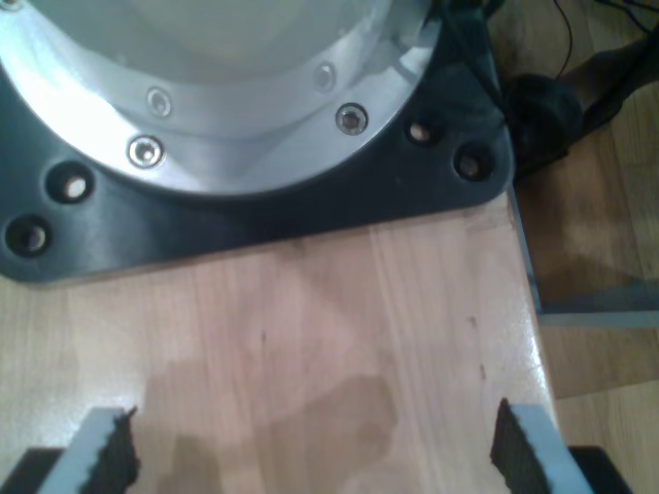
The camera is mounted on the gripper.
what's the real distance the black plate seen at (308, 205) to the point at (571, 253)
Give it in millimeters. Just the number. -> 897
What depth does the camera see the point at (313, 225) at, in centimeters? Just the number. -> 17.7
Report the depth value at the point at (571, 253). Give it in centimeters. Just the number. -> 98.8
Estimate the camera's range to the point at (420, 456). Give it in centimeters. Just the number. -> 17.6
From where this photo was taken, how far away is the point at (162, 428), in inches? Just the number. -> 6.7
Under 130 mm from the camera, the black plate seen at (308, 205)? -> no
